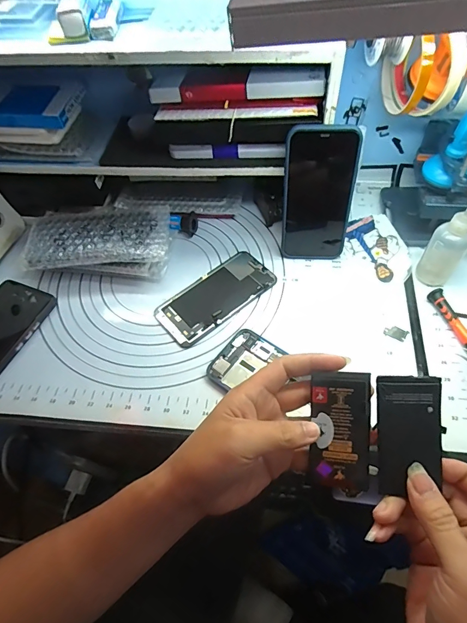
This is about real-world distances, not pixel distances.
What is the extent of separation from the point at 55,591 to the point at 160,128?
1.459 feet

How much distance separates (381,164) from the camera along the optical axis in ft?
1.664

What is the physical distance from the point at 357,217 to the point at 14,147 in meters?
0.426

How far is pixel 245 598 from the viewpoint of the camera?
536mm

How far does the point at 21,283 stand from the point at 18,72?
0.228m

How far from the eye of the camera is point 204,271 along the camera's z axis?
0.463 meters

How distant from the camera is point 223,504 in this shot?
0.273 m

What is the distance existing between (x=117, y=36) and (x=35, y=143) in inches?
6.25

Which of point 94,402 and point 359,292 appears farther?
point 359,292

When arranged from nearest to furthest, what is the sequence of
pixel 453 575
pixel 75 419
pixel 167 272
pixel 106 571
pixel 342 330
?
pixel 453 575 < pixel 106 571 < pixel 75 419 < pixel 342 330 < pixel 167 272

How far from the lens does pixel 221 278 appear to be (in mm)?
456

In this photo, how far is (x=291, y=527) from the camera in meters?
0.890

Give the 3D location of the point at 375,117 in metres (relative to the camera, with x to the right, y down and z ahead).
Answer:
(0.176, -0.236, 0.462)

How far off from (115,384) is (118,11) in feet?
1.209

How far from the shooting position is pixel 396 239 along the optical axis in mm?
452

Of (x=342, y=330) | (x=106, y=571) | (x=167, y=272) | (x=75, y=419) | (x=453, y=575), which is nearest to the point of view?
(x=453, y=575)

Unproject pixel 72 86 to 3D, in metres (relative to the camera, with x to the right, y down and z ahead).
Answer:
(-0.184, -0.258, 0.450)

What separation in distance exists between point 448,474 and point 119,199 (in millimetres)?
479

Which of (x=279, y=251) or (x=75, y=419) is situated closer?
(x=75, y=419)

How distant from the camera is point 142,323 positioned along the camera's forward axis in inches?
16.95

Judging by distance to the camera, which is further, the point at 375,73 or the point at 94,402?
the point at 375,73

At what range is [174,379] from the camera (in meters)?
0.390

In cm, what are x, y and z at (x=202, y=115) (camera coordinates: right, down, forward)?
(-3.1, -19.8, 39.0)
